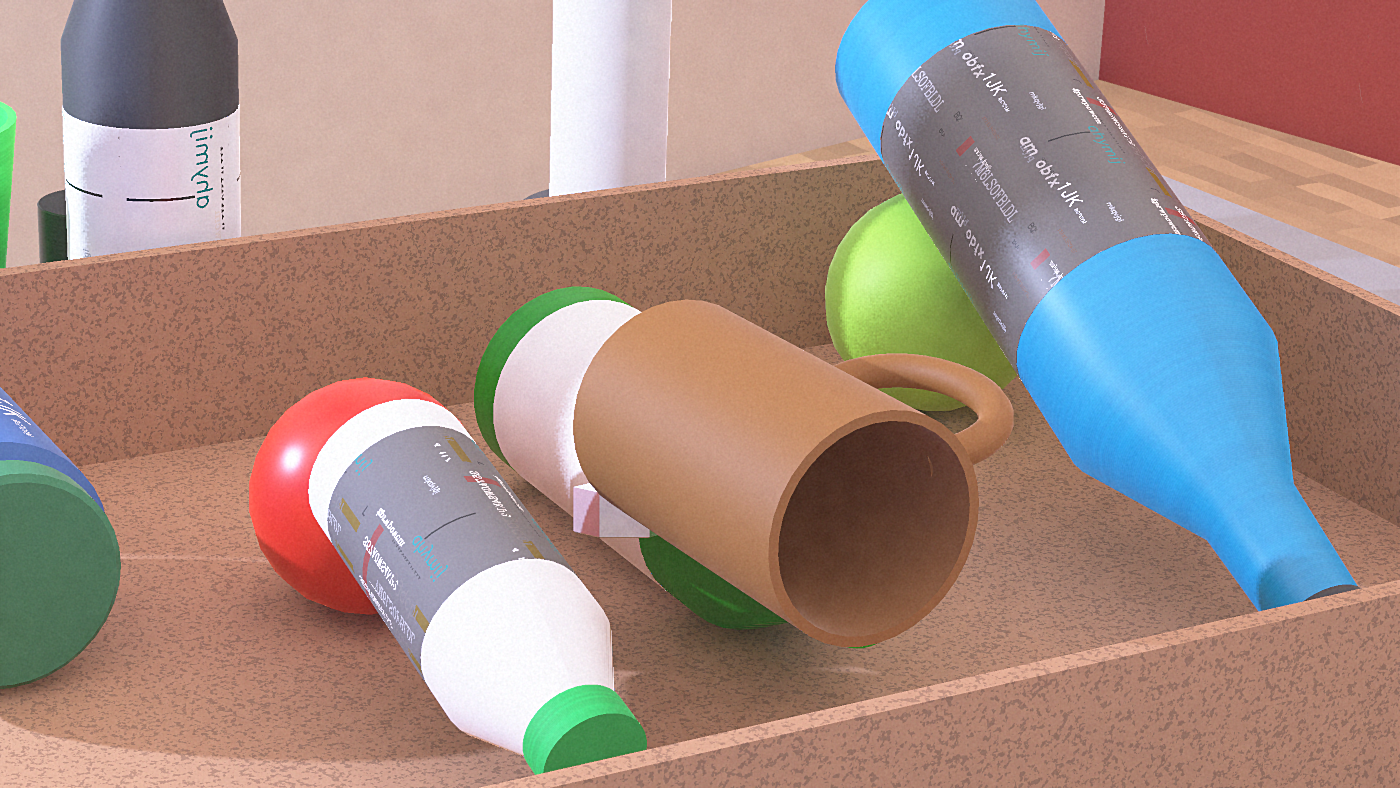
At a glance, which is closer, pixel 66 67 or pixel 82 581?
pixel 82 581

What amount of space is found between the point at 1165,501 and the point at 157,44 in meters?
0.366

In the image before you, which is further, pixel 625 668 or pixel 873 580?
pixel 625 668

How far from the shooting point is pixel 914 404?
115.3cm

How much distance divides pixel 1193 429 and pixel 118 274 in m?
0.362

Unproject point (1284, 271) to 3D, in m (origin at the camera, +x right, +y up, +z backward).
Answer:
(0.204, 0.043, -1.119)

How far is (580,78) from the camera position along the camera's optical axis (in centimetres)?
123.3

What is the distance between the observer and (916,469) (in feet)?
2.895

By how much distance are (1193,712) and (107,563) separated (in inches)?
12.45

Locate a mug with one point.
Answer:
[741, 442]

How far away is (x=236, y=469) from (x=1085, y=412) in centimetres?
29.4

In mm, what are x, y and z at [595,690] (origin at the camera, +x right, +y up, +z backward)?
(-27, -77, -836)

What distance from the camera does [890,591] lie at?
0.876 meters

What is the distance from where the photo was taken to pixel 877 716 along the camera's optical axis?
782 mm

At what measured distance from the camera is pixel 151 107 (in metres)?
1.075

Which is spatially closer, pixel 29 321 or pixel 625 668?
pixel 625 668

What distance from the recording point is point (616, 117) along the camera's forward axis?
123.6 centimetres

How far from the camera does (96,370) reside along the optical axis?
108.3 cm
